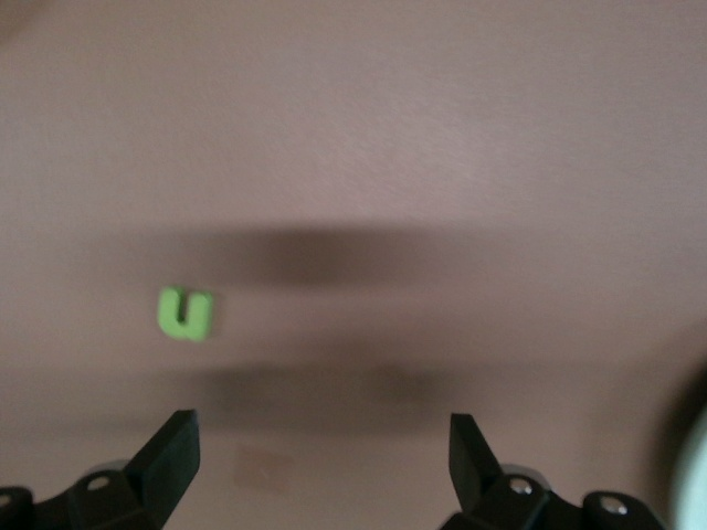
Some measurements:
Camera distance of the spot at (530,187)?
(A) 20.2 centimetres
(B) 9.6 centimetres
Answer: (A) 20.2 centimetres
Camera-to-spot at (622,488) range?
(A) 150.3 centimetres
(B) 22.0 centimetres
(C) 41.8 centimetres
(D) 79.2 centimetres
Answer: (B) 22.0 centimetres
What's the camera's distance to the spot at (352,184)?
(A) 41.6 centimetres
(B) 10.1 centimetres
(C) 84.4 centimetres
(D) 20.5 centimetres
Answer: (D) 20.5 centimetres
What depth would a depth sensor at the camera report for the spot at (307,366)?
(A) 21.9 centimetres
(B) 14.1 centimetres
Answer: (A) 21.9 centimetres
